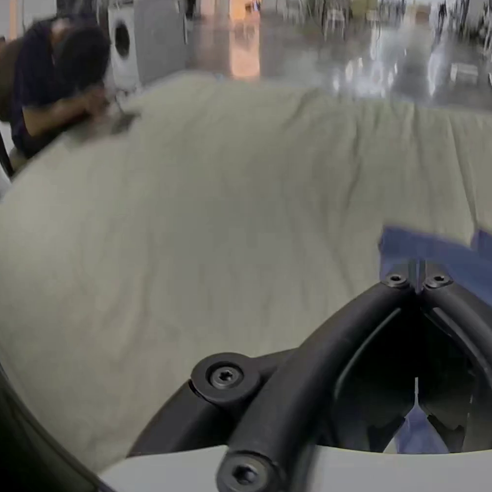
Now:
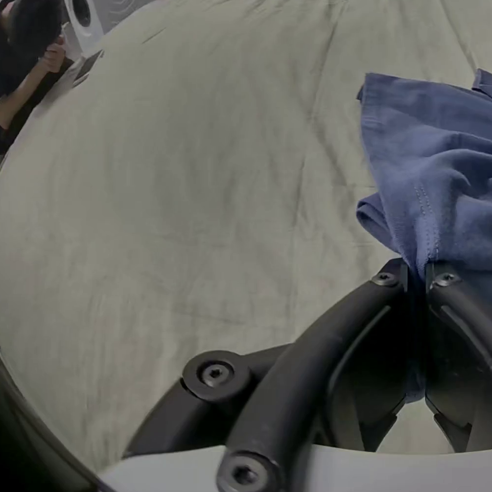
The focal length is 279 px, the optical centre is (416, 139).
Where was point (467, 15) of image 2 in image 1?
[476, 159]
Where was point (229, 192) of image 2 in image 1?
[267, 307]
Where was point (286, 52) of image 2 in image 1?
[317, 184]
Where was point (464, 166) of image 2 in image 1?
hidden
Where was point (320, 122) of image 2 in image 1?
[344, 262]
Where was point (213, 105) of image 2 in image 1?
[253, 224]
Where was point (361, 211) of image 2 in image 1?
hidden
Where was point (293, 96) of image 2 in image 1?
[323, 233]
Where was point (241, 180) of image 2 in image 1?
[277, 300]
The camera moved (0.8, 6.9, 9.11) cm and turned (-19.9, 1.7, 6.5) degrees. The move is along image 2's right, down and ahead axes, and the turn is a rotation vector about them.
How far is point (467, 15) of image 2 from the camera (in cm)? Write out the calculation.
In image 1: (476, 159)
Lens distortion: too large to triangulate
Depth ≈ 55.8 cm
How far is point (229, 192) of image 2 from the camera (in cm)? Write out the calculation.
In image 1: (267, 307)
Lens distortion: too large to triangulate
Depth ≈ 21.8 cm
